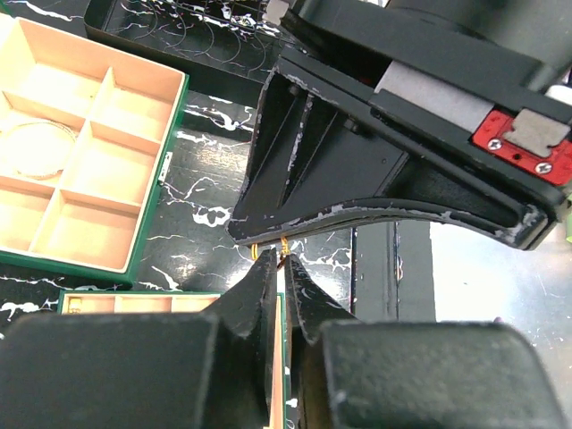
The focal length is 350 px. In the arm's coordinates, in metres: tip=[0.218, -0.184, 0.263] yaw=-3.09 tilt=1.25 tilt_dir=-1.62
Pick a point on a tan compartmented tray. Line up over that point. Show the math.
Tan compartmented tray: at (78, 214)
Going straight down, the gripper lands at: (282, 262)
Gap right in the picture ~ -0.148 m
Gap up in the picture ~ 0.093 m
Picture right, in the arm's axes = (cos(yaw), sin(yaw)) = (cos(-3.09), sin(-3.09)) = (-0.999, -0.052)
Picture up, in the arm's axes = (-sin(yaw), cos(yaw)) = (0.052, -0.999)
Move = gap right * picture right + gap up * picture up = -0.148 * (-0.999, -0.052) + 0.093 * (0.052, -0.999) = (0.153, -0.085) m
Target = tip + move = (0.218, -0.184) + (0.153, -0.085) = (0.371, -0.269) m
Distance to move = sqrt(0.153**2 + (-0.085)**2) = 0.175 m
Already lined up (within 0.02 m)? 0.175 >= 0.02, so no
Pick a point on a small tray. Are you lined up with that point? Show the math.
Small tray: at (221, 42)
Going straight down, the gripper lands at: (282, 262)
Gap right in the picture ~ -0.025 m
Gap up in the picture ~ 0.365 m
Picture right, in the arm's axes = (cos(yaw), sin(yaw)) = (cos(-3.09), sin(-3.09)) = (-0.999, -0.052)
Picture up, in the arm's axes = (-sin(yaw), cos(yaw)) = (0.052, -0.999)
Move = gap right * picture right + gap up * picture up = -0.025 * (-0.999, -0.052) + 0.365 * (0.052, -0.999) = (0.044, -0.363) m
Target = tip + move = (0.218, -0.184) + (0.044, -0.363) = (0.262, -0.547) m
Distance to move = sqrt(0.044**2 + (-0.363)**2) = 0.366 m
Lined up (within 0.02 m)? 0.366 >= 0.02, so no
